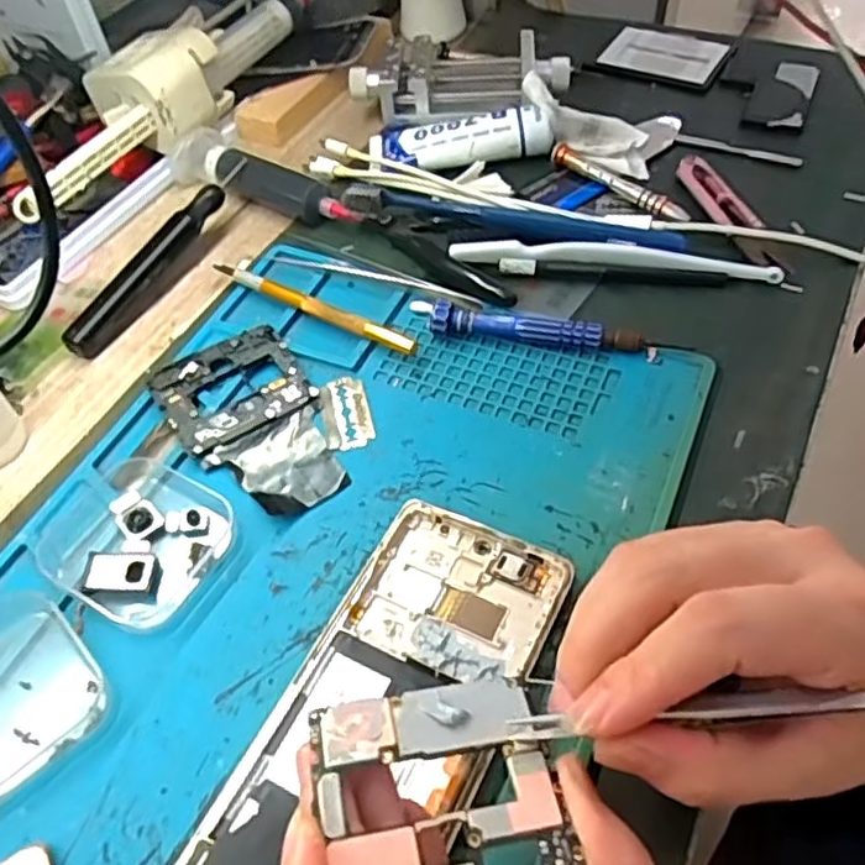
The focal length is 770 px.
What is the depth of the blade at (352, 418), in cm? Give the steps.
Edges: (337, 378), (355, 449)
Physical span parallel to the image plane ≈ 3.4 cm
Apparent span = √((355 - 337)² + (449 - 378)²) = 73 px
Depth = focal length × physical span / apparent span = 770 × 3.4 / 73 = 35.9 cm
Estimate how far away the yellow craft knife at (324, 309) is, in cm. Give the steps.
Edges: (214, 266), (416, 350)
Physical span parallel to the image plane ≈ 11.3 cm
Apparent span = √((416 - 214)² + (350 - 266)²) = 219 px
Depth = focal length × physical span / apparent span = 770 × 11.3 / 219 = 39.7 cm
